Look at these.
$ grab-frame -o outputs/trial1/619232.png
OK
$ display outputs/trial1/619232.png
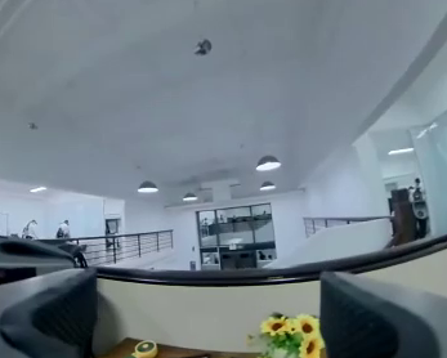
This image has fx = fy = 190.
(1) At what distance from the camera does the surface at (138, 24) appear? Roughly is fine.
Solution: 1.9 m
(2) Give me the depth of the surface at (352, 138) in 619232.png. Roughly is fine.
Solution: 2.8 m
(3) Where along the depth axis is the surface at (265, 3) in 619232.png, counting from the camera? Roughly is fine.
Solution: 2.0 m
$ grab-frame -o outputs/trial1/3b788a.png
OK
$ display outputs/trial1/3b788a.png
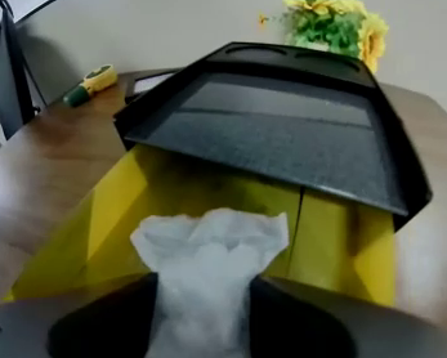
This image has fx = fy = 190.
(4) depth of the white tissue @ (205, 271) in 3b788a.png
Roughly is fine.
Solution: 0.1 m
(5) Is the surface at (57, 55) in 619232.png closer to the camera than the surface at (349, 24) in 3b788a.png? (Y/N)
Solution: N
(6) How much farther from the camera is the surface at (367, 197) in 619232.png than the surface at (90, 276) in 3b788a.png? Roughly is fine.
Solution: 2.8 m
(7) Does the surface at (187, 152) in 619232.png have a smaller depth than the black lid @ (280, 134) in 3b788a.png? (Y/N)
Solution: N
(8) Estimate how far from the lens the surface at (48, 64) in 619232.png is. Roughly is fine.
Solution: 2.0 m
